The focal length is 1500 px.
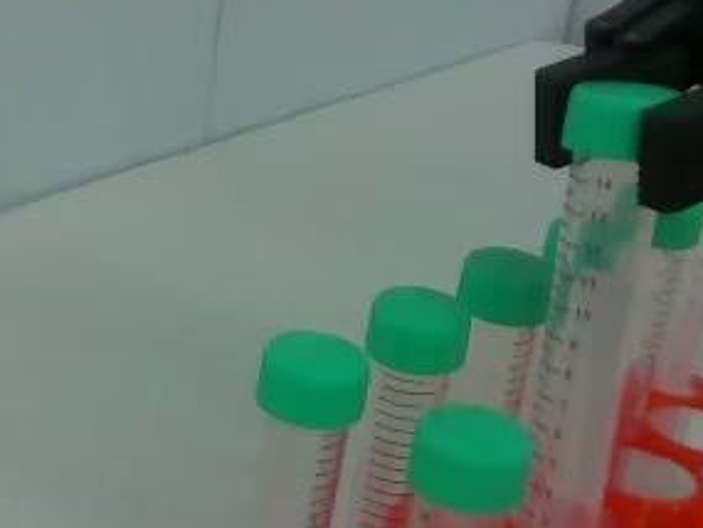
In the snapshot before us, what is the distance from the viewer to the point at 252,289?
58.9cm

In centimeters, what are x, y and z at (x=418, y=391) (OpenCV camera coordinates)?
(1.4, 2.6, 30.9)

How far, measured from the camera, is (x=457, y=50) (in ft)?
3.022

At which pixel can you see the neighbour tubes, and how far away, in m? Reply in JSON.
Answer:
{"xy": [376, 467], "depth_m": 0.320}

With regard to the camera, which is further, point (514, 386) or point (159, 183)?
point (159, 183)

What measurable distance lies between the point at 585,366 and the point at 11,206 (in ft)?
1.240

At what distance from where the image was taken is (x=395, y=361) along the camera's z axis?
30.6cm

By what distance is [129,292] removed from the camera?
22.47 inches

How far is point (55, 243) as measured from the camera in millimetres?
601

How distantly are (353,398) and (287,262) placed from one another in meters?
0.347

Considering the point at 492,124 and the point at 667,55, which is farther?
the point at 492,124

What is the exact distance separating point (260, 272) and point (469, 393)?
0.878 feet

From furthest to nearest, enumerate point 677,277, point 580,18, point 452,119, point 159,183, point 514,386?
point 580,18 > point 452,119 > point 159,183 > point 677,277 > point 514,386

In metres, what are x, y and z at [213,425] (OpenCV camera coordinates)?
(-0.045, 0.053, 0.488)

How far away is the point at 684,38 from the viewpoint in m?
0.314

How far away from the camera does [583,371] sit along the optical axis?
30.5 centimetres

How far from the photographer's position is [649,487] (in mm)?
416

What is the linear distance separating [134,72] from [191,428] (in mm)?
235
